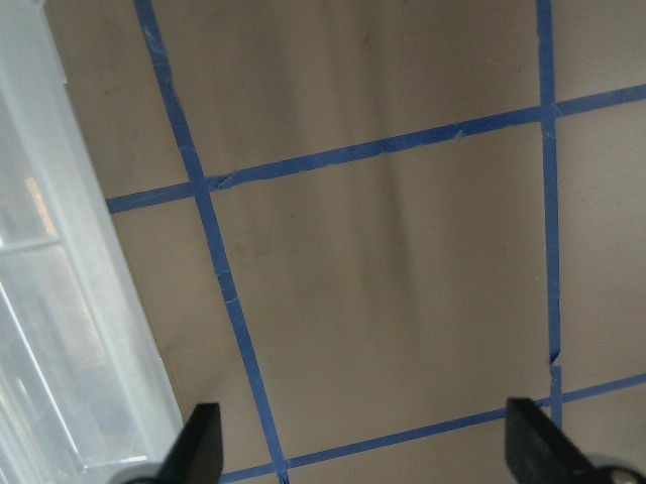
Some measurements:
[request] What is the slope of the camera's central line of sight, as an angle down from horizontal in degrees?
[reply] 70 degrees
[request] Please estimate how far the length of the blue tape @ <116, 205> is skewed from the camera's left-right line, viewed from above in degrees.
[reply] 11 degrees
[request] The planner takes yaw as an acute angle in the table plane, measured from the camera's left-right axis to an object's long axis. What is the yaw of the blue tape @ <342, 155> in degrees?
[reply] 11 degrees
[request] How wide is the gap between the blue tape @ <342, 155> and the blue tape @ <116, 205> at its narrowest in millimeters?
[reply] 11 mm
